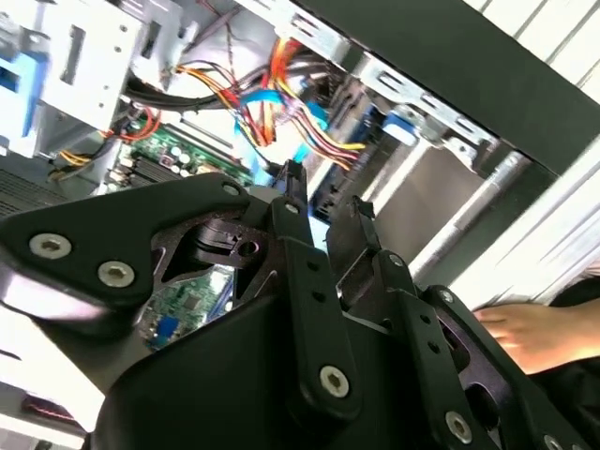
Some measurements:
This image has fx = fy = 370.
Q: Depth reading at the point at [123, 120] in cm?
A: 32.4
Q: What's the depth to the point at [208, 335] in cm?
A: 6.9
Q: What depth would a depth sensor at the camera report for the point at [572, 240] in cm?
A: 42.2
